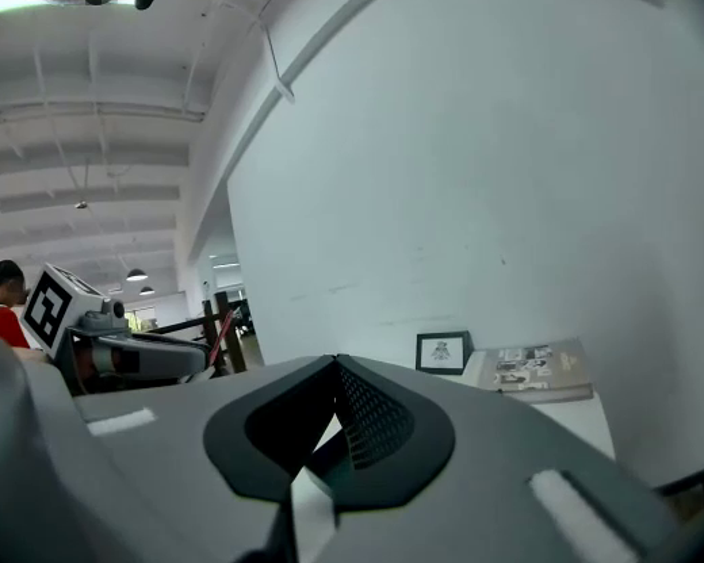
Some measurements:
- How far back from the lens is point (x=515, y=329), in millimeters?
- Estimated at 425 mm.
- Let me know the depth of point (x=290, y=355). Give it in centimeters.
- Maybe 111.5 cm.
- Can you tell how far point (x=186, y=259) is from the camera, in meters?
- Point (x=186, y=259) sits about 3.368 m away.
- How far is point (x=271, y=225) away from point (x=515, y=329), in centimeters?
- 108.5 cm
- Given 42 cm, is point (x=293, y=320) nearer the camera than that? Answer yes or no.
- No.
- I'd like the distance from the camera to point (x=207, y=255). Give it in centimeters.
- Estimated at 380.1 cm.
